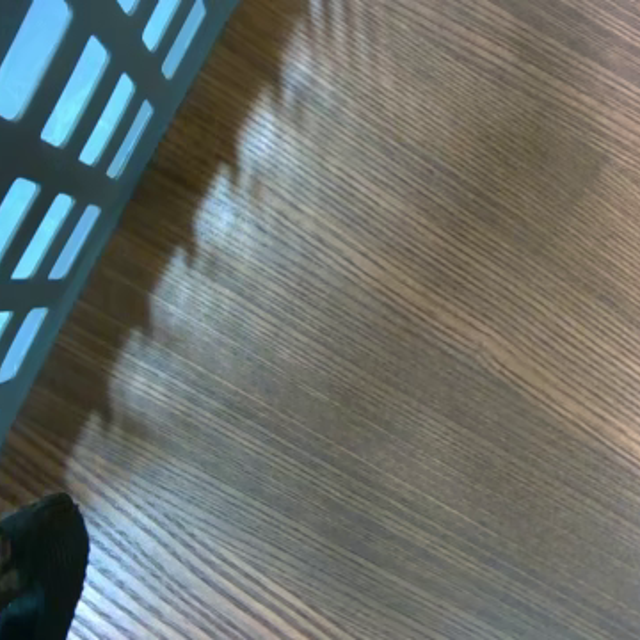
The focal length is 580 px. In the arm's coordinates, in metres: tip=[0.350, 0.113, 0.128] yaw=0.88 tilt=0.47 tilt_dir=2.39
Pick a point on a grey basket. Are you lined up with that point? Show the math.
Grey basket: at (36, 141)
Going straight down, the gripper lands at: (372, 409)
Error right in the image ≈ -0.092 m
Error up in the image ≈ 0.081 m
Image right, in the arm's axes = (cos(yaw), sin(yaw)) = (cos(0.88), sin(0.88)) = (0.637, 0.771)
Image up, in the arm's axes = (-sin(yaw), cos(yaw)) = (-0.771, 0.637)
Move = error right × image right + error up × image up = -0.092 × (0.637, 0.771) + 0.081 × (-0.771, 0.637) = (-0.121, -0.019) m
Target = tip + move = (0.350, 0.113) + (-0.121, -0.019) = (0.229, 0.094) m
Length of the move = √((-0.121)² + (-0.019)²) = 0.122 m
Lined up (within 0.02 m)? 0.122 ≥ 0.02, so no
